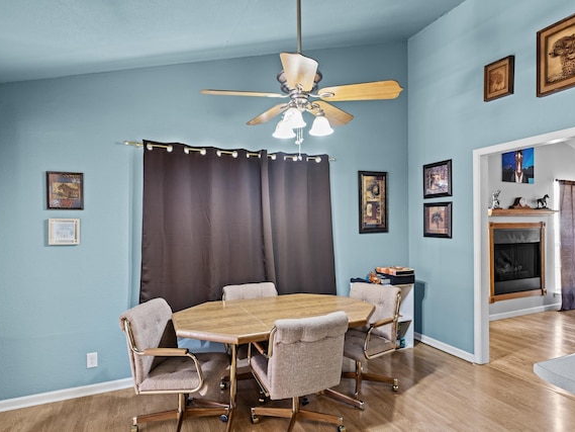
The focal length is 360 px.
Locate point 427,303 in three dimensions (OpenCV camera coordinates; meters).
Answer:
(1.60, 0.99, 4.08)

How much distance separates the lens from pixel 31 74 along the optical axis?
2.70m

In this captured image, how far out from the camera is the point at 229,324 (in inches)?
95.6

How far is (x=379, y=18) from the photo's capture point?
3394mm

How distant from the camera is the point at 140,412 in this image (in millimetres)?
2707

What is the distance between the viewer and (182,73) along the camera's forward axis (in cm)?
332

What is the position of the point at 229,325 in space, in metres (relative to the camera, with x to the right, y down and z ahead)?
(-0.38, 0.72, 2.41)

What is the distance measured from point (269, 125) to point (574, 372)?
10.4ft

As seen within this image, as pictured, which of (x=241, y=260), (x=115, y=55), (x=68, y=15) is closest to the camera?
(x=68, y=15)

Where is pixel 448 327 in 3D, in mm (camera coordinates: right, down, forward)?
(1707, 1180, 3803)

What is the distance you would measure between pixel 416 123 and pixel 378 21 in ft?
4.15

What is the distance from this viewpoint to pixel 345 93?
2.25m

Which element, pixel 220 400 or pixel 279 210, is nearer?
pixel 220 400

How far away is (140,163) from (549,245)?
5.77 meters

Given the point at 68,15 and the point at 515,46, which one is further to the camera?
the point at 515,46

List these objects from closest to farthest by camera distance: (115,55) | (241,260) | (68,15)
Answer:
(68,15) < (115,55) < (241,260)

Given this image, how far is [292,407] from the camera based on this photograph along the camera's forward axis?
245cm

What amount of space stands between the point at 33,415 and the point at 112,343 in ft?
2.20

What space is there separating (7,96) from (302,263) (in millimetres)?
2827

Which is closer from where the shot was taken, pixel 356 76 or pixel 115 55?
pixel 115 55

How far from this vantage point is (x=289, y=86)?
2118 mm

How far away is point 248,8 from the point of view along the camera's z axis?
2423 mm

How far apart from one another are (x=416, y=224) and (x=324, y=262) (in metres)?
1.26
